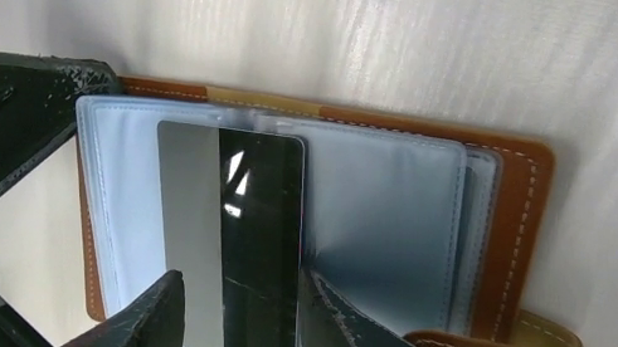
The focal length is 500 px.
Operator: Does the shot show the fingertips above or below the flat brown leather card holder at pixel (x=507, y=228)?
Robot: Below
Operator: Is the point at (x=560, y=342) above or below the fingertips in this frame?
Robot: Below
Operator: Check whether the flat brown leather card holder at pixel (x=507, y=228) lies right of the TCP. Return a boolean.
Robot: True
